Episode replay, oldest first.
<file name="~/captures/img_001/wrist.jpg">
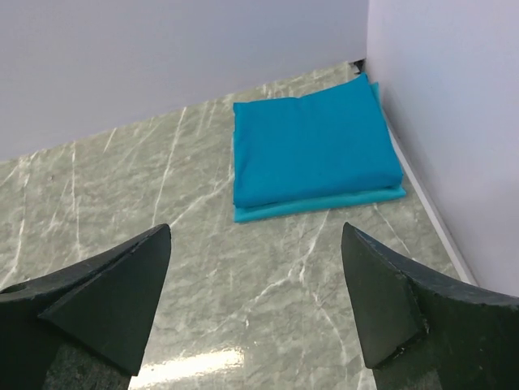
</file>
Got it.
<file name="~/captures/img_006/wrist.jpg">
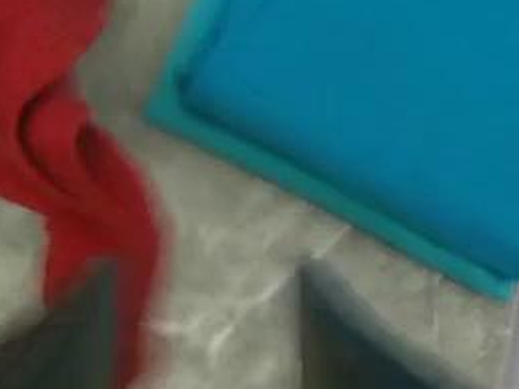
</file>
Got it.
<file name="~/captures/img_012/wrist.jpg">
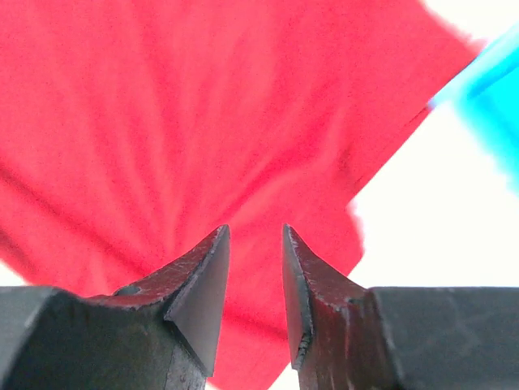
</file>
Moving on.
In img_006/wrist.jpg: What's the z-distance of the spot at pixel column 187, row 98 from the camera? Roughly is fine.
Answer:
~381 millimetres
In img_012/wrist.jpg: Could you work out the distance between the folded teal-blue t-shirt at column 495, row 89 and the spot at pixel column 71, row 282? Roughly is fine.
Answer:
~419 millimetres
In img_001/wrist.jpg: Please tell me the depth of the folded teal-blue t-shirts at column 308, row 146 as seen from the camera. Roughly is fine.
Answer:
~466 millimetres
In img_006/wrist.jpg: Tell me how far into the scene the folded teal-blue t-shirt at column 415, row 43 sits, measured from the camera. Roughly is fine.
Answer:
~428 millimetres
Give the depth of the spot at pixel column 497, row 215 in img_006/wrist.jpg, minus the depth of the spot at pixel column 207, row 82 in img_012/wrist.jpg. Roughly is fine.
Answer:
172 millimetres
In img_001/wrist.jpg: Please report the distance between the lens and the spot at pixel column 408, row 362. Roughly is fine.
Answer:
~80 millimetres
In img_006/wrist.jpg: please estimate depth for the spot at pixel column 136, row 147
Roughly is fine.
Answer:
~402 millimetres
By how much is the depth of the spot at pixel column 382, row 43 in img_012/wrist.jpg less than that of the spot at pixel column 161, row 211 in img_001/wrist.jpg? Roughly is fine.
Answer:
260 millimetres
